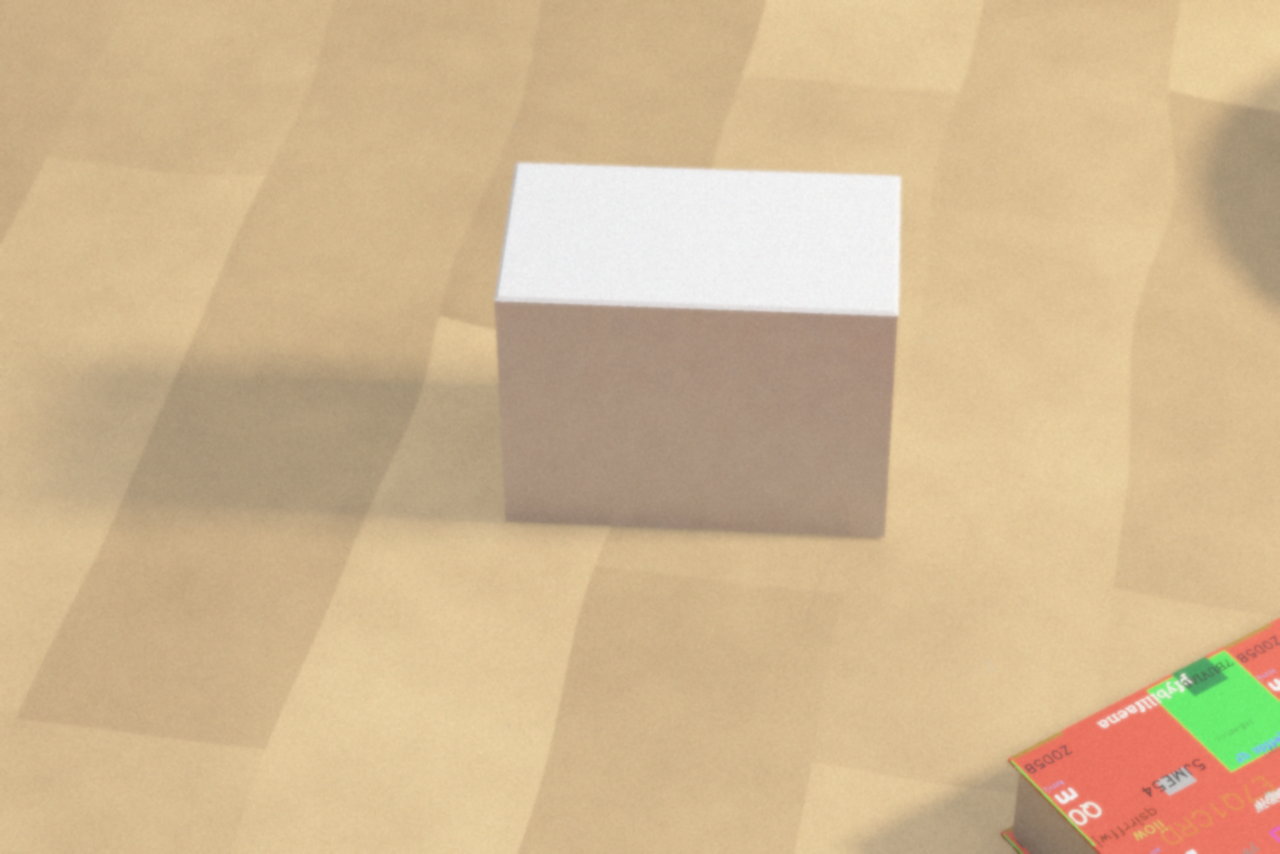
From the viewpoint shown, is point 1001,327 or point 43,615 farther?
point 1001,327

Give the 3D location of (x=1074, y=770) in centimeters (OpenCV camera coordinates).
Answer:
(8.7, 6.8, 65.1)

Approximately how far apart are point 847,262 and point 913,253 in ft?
0.361

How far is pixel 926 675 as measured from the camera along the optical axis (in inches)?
27.66

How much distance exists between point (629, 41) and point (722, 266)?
18.9cm

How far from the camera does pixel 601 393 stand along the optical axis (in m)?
0.709

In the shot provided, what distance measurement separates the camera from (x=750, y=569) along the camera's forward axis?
0.727 meters

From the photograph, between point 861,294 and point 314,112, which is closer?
point 861,294

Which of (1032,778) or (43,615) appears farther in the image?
(43,615)

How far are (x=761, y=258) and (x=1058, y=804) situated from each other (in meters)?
0.137

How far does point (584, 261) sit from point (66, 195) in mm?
185

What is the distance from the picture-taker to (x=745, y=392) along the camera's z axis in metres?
0.706

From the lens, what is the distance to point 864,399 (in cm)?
70.5

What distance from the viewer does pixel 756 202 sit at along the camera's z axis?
0.716 metres

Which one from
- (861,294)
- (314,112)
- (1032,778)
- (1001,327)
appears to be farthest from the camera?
(314,112)

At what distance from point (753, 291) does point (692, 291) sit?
0.043 feet

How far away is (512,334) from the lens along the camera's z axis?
70.0 centimetres

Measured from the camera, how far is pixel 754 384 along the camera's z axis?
0.705 metres

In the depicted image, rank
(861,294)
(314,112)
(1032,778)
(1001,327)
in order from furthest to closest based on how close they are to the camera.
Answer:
(314,112)
(1001,327)
(861,294)
(1032,778)

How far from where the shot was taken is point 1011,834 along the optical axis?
2.192 ft

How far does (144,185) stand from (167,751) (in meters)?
0.195

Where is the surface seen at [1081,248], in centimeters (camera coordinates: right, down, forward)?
(10.9, -4.4, 80.9)

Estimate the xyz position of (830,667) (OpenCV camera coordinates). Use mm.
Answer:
(41, 52, 704)
